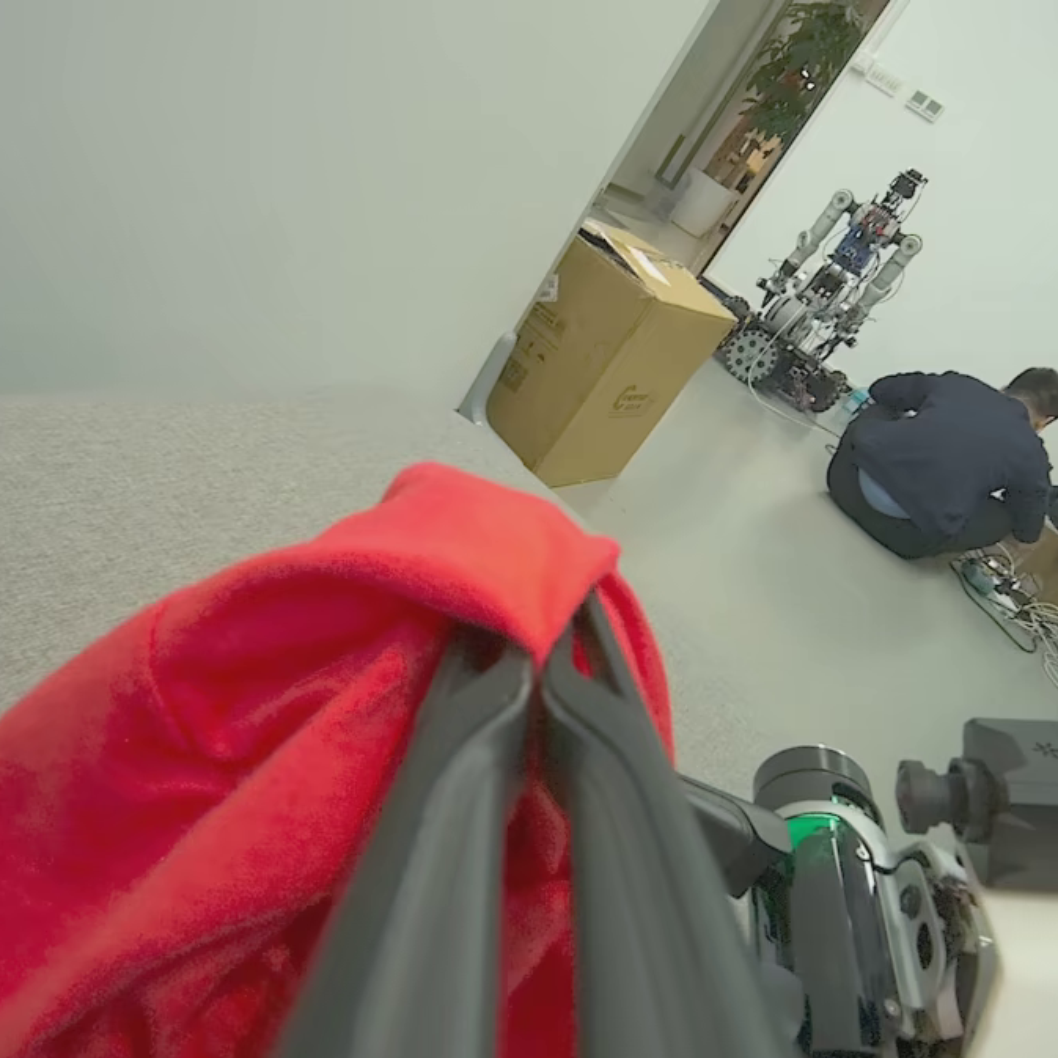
[request] Width of the garment @ 951,450 please. Give it in m. Roughly is fine. Leave out the unit.
[reply] 0.5
[request] At what distance from the camera does the garment @ 951,450 appear, in m? Roughly is fine. Leave out the unit.
[reply] 2.0
